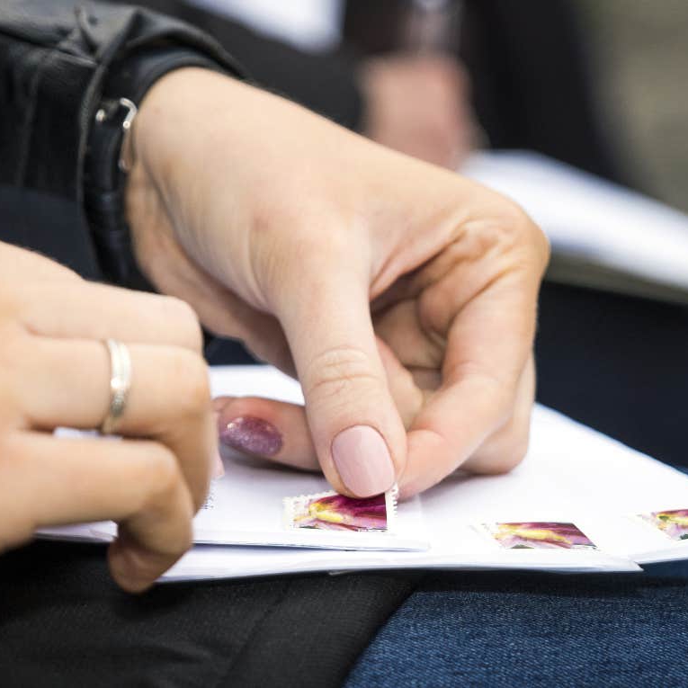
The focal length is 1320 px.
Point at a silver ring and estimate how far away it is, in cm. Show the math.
Pixel: (117, 385)
Opposite edges: (111, 433), (120, 343)
Span in the image = √((120 − 111)² + (433 − 343)²) = 90 px
Physical span ≈ 1.6 cm
Depth = focal length × physical span / span in the image = 1320 × 1.6 / 90 = 23.5 cm
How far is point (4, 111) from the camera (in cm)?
36.8
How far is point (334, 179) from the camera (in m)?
0.330
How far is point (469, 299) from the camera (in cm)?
33.8
